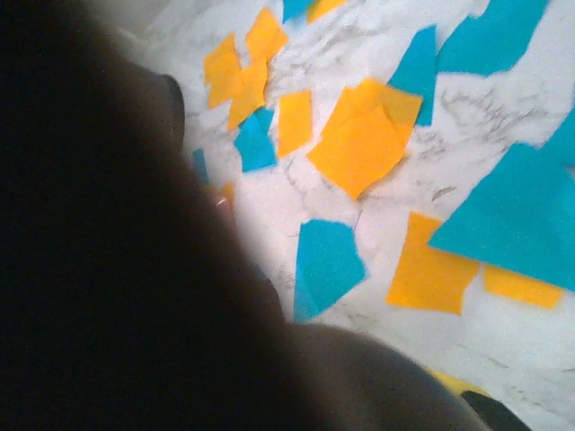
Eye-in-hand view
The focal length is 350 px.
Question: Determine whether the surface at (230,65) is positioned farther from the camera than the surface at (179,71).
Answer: No.

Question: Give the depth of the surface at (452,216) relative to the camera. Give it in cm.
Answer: Approx. 20.4 cm.

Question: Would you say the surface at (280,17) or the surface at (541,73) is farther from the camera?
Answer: The surface at (280,17).

